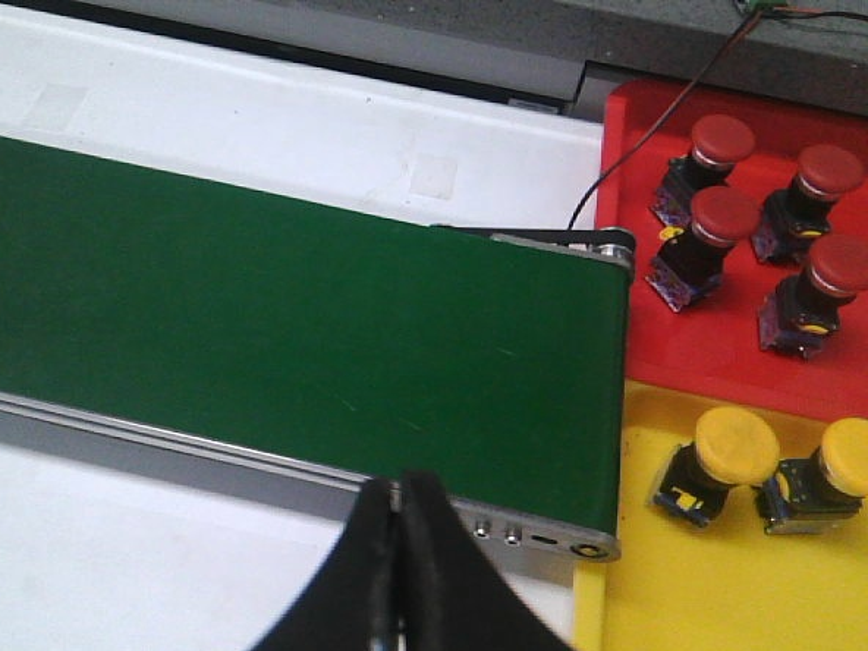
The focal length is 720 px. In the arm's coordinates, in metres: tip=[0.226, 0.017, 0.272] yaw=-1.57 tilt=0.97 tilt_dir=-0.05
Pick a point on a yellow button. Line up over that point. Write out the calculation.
Yellow button: pixel (736, 443)
Spot straight below the gripper: below the picture
Error right in the picture ≈ 0.160 m
Error up in the picture ≈ 0.106 m
Picture right, in the arm's axes = (cos(yaw), sin(yaw)) = (cos(-1.57), sin(-1.57)) = (0.001, -1.000)
Picture up, in the arm's axes = (-sin(yaw), cos(yaw)) = (1.000, 0.001)
Move = error right * picture right + error up * picture up = 0.160 * (0.001, -1.000) + 0.106 * (1.000, 0.001) = (0.106, -0.160) m
Target = tip + move = (0.226, 0.017) + (0.106, -0.160) = (0.332, -0.143) m
Distance to move = sqrt(0.106^2 + (-0.160)^2) = 0.192 m
Lined up already (within 0.02 m)? 0.192 >= 0.02, so no
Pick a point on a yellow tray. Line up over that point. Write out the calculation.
Yellow tray: pixel (726, 612)
Spot straight below the gripper: below the picture
Error right in the picture ≈ 0.173 m
Error up in the picture ≈ 0.052 m
Picture right, in the arm's axes = (cos(yaw), sin(yaw)) = (cos(-1.57), sin(-1.57)) = (0.001, -1.000)
Picture up, in the arm's axes = (-sin(yaw), cos(yaw)) = (1.000, 0.001)
Move = error right * picture right + error up * picture up = 0.173 * (0.001, -1.000) + 0.052 * (1.000, 0.001) = (0.052, -0.173) m
Target = tip + move = (0.226, 0.017) + (0.052, -0.173) = (0.278, -0.156) m
Distance to move = sqrt(0.052^2 + (-0.173)^2) = 0.181 m
Lined up already (within 0.02 m)? 0.181 >= 0.02, so no
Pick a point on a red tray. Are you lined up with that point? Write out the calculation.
Red tray: pixel (700, 351)
Spot straight below the gripper: below the picture
Error right in the picture ≈ 0.196 m
Error up in the picture ≈ 0.203 m
Picture right, in the arm's axes = (cos(yaw), sin(yaw)) = (cos(-1.57), sin(-1.57)) = (0.001, -1.000)
Picture up, in the arm's axes = (-sin(yaw), cos(yaw)) = (1.000, 0.001)
Move = error right * picture right + error up * picture up = 0.196 * (0.001, -1.000) + 0.203 * (1.000, 0.001) = (0.203, -0.196) m
Target = tip + move = (0.226, 0.017) + (0.203, -0.196) = (0.429, -0.179) m
Distance to move = sqrt(0.203^2 + (-0.196)^2) = 0.282 m
Lined up (within 0.02 m)? 0.282 >= 0.02, so no
